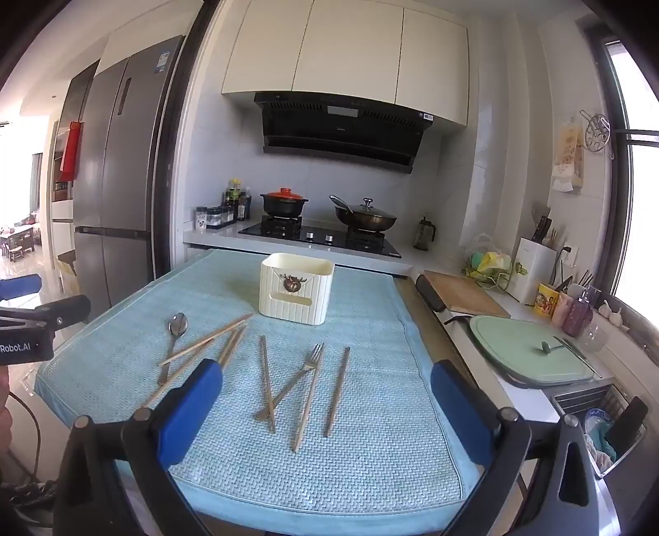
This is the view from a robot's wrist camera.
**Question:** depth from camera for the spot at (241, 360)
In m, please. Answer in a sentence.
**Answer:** The z-distance from the camera to the spot at (241, 360) is 0.43 meters.

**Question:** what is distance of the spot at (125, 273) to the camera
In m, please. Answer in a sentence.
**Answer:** The spot at (125, 273) is at a depth of 1.06 meters.

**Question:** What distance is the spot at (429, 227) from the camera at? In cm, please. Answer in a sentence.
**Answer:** Looking through the camera, the spot at (429, 227) is about 135 centimeters away.

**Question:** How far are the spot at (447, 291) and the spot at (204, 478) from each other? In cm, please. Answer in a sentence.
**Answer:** The estimated distance from the spot at (204, 478) to the spot at (447, 291) is 75 centimeters.

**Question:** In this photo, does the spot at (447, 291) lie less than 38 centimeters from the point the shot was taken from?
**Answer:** no

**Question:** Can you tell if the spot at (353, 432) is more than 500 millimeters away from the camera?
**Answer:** no

